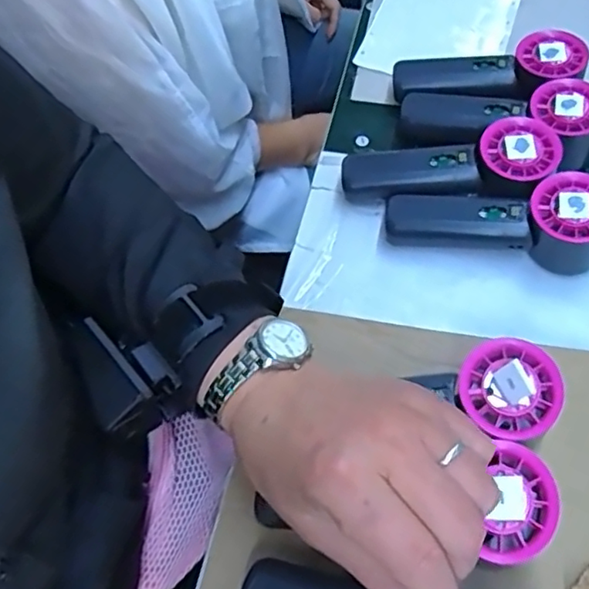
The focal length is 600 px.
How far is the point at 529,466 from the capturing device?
30.3cm

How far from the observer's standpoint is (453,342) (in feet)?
1.288

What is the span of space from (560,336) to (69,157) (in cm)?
32.3

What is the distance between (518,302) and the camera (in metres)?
0.401

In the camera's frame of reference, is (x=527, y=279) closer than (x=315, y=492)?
No

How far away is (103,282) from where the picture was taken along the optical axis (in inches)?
13.99

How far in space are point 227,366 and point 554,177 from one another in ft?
0.818

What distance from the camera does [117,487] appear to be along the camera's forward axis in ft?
1.118

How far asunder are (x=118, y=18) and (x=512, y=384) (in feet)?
1.058

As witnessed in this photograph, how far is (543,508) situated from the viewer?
296 millimetres

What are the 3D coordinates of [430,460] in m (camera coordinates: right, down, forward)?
(0.059, 0.070, 0.257)

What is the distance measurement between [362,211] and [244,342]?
0.568 feet

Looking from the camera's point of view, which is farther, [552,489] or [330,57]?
[330,57]

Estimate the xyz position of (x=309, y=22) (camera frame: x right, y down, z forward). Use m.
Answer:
(0.020, -0.354, 0.751)

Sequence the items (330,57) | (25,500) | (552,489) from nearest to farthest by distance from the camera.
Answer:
(25,500) → (552,489) → (330,57)

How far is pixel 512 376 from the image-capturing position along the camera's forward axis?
31.4 centimetres

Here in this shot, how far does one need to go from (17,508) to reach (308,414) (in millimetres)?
112

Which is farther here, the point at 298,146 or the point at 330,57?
the point at 330,57

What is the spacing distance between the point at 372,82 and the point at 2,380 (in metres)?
0.399

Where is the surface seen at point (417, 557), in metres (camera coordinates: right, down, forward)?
(0.049, 0.101, 0.237)

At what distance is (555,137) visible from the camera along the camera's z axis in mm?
393

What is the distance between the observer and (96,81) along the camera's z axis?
1.354ft

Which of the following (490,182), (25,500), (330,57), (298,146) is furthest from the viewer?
(330,57)
